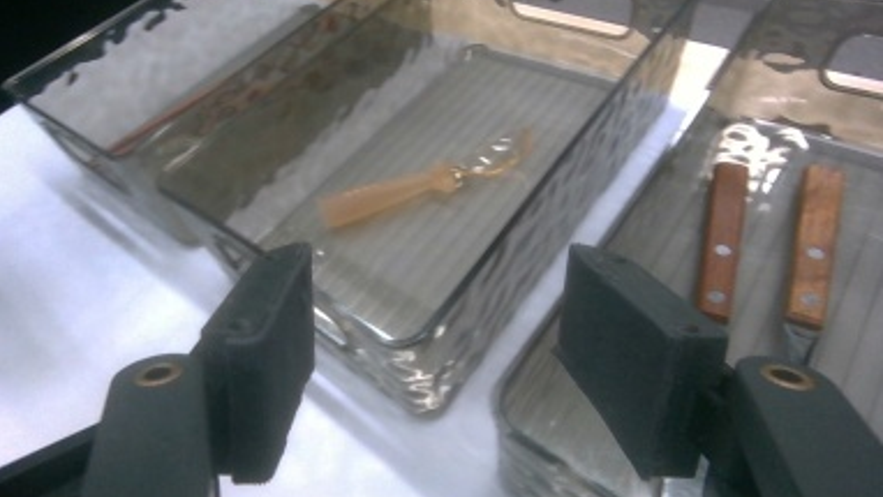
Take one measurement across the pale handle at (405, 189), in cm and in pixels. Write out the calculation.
Real size: about 8.0 cm
Opposite edges: (322, 215), (454, 174)
Size in the image = sqrt((454 - 322)^2 + (215 - 174)^2) = 138 px
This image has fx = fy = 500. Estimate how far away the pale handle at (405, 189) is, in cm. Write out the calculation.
Depth = focal length * real size / size in the image = 500 * 8.0 / 138 = 29.0 cm
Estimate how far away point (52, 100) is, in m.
0.343
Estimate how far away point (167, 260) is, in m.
0.307
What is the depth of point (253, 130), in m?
0.264
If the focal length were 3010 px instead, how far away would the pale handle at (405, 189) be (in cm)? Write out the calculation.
Depth = focal length * real size / size in the image = 3010 * 8.0 / 138 = 174.5 cm
